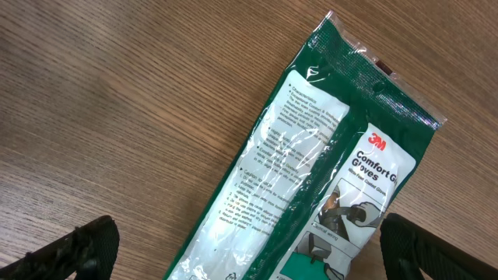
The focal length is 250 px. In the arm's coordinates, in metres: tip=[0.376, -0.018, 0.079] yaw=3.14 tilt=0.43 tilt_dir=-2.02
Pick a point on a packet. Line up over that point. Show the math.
Packet: at (322, 167)
Where the gripper would land: (225, 182)
Offset right in the picture ~ 0.071 m
Offset up in the picture ~ 0.009 m
Picture right, in the arm's axes = (cos(yaw), sin(yaw)) = (cos(3.14), sin(3.14)) = (-1.000, 0.002)
Picture up, in the arm's axes = (-sin(yaw), cos(yaw)) = (-0.002, -1.000)
Move = offset right * picture right + offset up * picture up = 0.071 * (-1.000, 0.002) + 0.009 * (-0.002, -1.000) = (-0.071, -0.009) m
Goal = tip + move = (0.376, -0.018) + (-0.071, -0.009) = (0.305, -0.027) m
Distance to move = sqrt((-0.071)**2 + (-0.009)**2) = 0.072 m
Lined up to begin with (within 0.02 m)? 0.072 >= 0.02, so no
